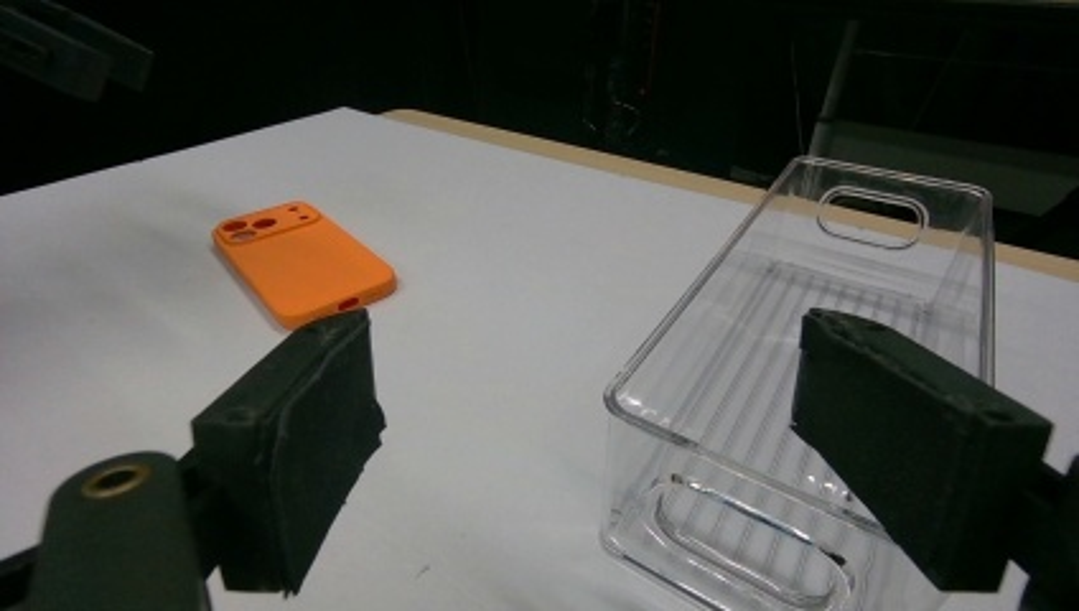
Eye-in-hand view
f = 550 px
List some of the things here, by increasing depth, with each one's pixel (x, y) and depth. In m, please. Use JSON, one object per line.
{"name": "clear plastic bin", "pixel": [986, 240], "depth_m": 0.238}
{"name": "orange phone case", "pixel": [304, 268], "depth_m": 0.350}

